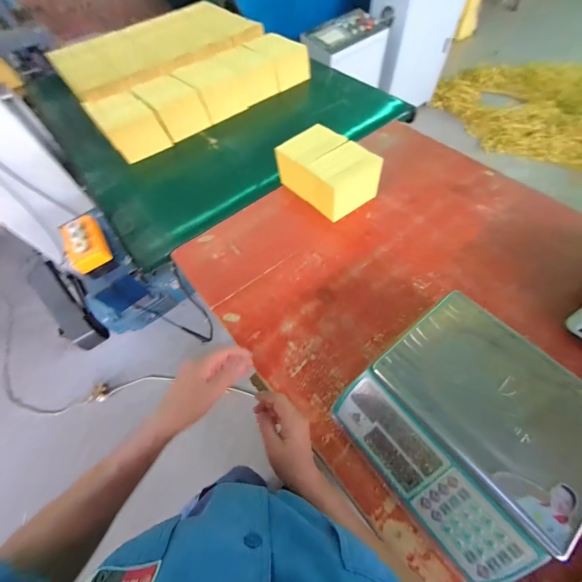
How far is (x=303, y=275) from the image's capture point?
2.144ft

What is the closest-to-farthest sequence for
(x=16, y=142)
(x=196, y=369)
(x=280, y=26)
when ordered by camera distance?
(x=196, y=369), (x=16, y=142), (x=280, y=26)

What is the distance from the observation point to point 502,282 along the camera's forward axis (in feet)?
2.01

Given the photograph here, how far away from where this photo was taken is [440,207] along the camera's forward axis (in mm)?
722

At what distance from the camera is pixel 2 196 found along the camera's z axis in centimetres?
101.8

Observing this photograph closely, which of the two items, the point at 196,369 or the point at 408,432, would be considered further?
the point at 408,432

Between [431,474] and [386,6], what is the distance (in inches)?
96.03

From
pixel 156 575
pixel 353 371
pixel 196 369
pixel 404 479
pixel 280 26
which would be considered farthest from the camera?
pixel 280 26

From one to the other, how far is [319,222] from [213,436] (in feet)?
3.60

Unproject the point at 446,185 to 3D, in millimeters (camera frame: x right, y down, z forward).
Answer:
(430, -291, 740)

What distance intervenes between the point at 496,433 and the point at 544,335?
0.29m

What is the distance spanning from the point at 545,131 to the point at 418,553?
2.80 m

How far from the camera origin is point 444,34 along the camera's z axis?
1.96 meters

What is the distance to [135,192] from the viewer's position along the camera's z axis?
2.980ft

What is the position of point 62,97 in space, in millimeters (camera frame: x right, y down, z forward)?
(-1096, -929, 1280)

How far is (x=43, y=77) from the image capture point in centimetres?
127.8

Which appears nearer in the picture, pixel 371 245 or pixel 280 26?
pixel 371 245

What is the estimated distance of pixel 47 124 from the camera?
108.3 centimetres

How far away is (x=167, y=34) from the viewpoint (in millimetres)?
1118

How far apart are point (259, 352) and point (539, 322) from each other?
58.6 centimetres

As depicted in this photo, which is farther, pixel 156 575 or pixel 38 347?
pixel 38 347

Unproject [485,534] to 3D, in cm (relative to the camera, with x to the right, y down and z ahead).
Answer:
(25.8, 32.4, 35.4)

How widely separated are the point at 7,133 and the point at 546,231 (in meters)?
1.57
